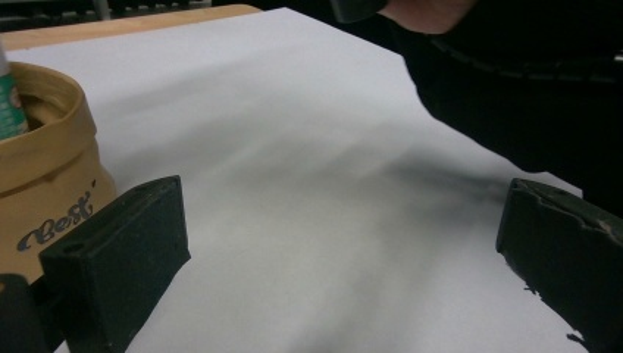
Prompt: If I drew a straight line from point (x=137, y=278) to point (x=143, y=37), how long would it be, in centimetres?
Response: 39.5

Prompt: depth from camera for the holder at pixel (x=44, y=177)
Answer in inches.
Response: 5.0

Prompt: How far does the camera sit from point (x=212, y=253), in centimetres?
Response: 18.2

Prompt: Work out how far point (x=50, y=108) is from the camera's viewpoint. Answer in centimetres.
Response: 15.7

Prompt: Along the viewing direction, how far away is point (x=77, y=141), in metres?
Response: 0.136

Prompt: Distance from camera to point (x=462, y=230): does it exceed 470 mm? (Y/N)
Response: N.

